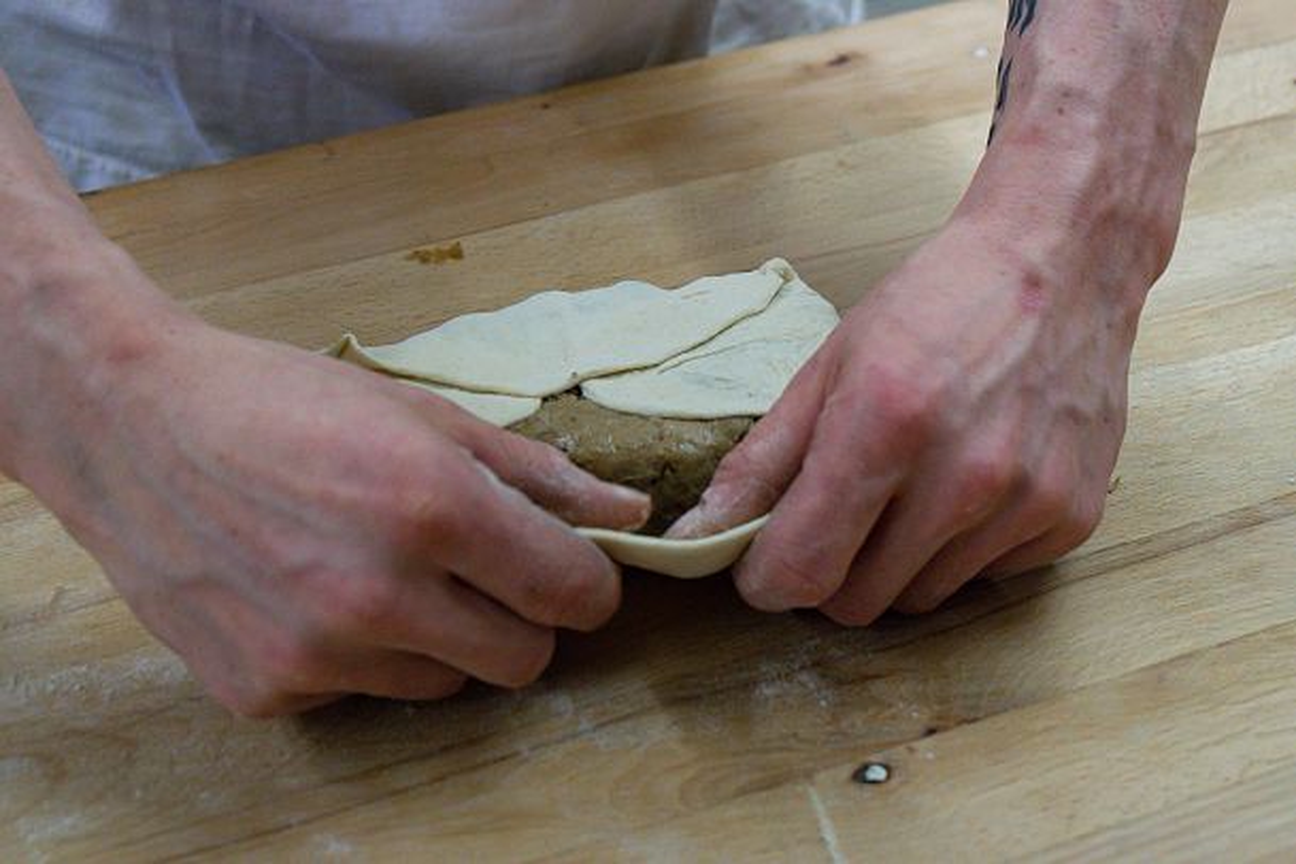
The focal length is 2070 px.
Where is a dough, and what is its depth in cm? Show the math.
Location: (628, 371)
Edge pixels: (330, 350), (794, 371)
Apparent size = sqrt((794 - 330)^2 + (371 - 350)^2) = 464 px
Physical size ≈ 13.3 cm
Distance = focal length * physical size / apparent size = 2070 * 13.3 / 464 = 59.3 cm
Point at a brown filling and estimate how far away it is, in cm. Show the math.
Location: (639, 450)
Edge pixels: (516, 424), (716, 467)
Apparent size = sqrt((716 - 516)^2 + (467 - 424)^2) = 205 px
Physical size ≈ 5.6 cm
Distance = focal length * physical size / apparent size = 2070 * 5.6 / 205 = 56.5 cm
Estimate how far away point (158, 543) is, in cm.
51.3
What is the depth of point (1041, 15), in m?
0.604
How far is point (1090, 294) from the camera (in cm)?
56.6
